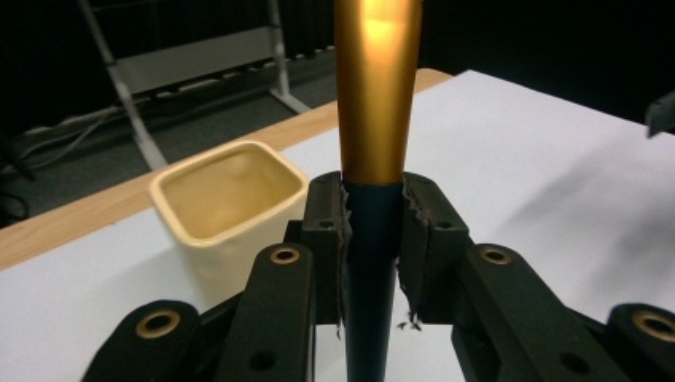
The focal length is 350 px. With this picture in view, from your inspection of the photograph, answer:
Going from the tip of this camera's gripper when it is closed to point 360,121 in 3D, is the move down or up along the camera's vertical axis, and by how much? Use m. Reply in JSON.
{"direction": "up", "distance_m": 0.025}

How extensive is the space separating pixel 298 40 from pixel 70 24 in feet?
4.034

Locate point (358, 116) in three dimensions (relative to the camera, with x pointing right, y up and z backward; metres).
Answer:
(0.005, 0.019, -0.088)

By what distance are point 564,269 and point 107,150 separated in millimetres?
1834

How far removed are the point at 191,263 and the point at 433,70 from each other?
607 mm

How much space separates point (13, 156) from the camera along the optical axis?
1.249 metres

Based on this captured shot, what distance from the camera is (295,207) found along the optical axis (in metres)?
0.201

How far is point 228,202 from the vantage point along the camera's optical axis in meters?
0.262

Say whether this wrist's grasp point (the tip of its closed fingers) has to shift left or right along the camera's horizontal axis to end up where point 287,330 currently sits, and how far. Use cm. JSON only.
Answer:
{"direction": "left", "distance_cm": 1.7}

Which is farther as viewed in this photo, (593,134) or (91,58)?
(91,58)

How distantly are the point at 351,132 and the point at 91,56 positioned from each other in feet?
7.035

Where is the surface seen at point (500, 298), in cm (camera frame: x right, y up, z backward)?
(2.8, -1.9, -6.0)

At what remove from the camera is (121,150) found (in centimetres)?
159.4

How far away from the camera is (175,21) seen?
1.747 metres

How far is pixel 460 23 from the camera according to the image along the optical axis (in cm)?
125.7

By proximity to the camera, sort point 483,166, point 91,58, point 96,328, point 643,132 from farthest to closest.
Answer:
point 91,58 → point 643,132 → point 483,166 → point 96,328

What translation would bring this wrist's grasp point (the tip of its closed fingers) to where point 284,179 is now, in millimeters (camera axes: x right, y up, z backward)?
(-46, 16, -123)

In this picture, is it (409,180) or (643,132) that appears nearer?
(409,180)

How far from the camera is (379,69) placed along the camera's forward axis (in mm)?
81

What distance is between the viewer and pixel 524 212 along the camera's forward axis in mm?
345

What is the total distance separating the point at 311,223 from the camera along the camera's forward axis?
3.09 inches

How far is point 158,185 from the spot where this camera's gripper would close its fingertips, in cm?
15.5

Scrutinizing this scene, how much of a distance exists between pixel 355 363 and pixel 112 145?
1868mm

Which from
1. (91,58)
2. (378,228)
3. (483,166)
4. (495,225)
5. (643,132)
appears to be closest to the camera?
(378,228)

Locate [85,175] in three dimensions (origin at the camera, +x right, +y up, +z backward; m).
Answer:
(-1.067, 0.066, -1.449)

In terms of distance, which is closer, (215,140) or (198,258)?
(198,258)

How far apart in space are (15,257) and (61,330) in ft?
0.466
